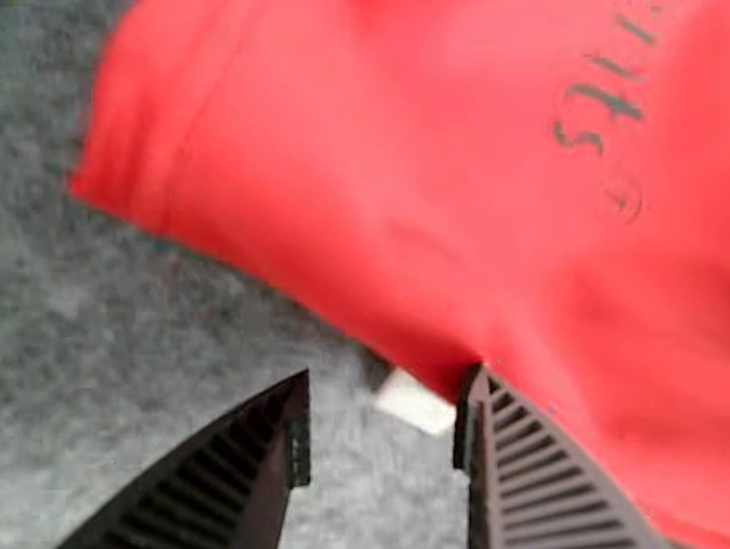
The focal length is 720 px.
Checking: how far is the small white tag at (412, 404) from my camera right now? Measure in meters. Tell me briefly.
=> 0.143 meters or so.
Let me know how far beyond the surface at (592, 532) the surface at (215, 301) sits along the viewing direction. Measure in meters. Tell me briefly.
=> About 0.054 meters further away.
How far off is the surface at (3, 145) from whoever took this picture? Measure in meters. Tell me briefly.
=> Roughly 0.135 meters.
Along the viewing direction, how far away is the surface at (31, 50)? Measure in meters. Tell me briefly.
=> Roughly 0.139 meters from the viewpoint.
If you measured straight from the small white tag at (412, 404) to the surface at (215, 301) with a ruler, what would you get? Measure in meters. Answer in a sentence.
=> They're about 0.044 meters apart.
0.07 meters — is the surface at (93, 53) closer than that to the camera?
=> No
please estimate depth for the surface at (722, 180)
Measure in meters. Tell me briefly.
=> Depth: 0.153 meters.
Estimate how far from the lens the surface at (143, 258) is. Measure in meters. Tell me briefly.
=> Somewhere near 0.138 meters.
